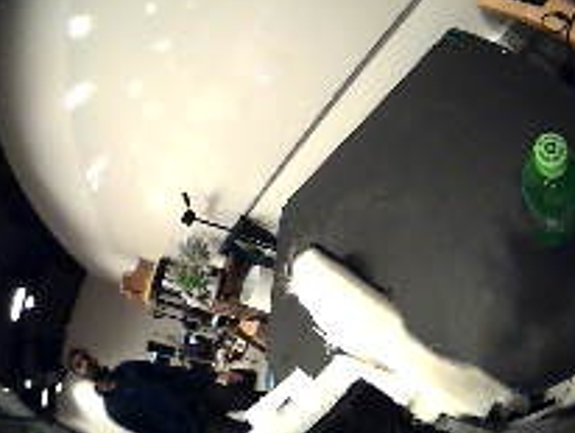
depth at the spot at <369, 74>:
65.6 cm.
the spot at <450, 23> depth (from camera):
42.2 cm.
depth reading for the spot at <235, 353>:
313.7 cm.
the spot at <140, 275> depth value:
224.4 cm.
the spot at <188, 152> ↔ the spot at <369, 74> distance:
96.3 cm.
the spot at <408, 297> camera distance:
39.6 cm.
farther of the spot at <188, 152> and the spot at <434, 210>:
The spot at <188, 152>.
est. distance the spot at <434, 210> to the spot at <408, 297>:
19.0 cm.
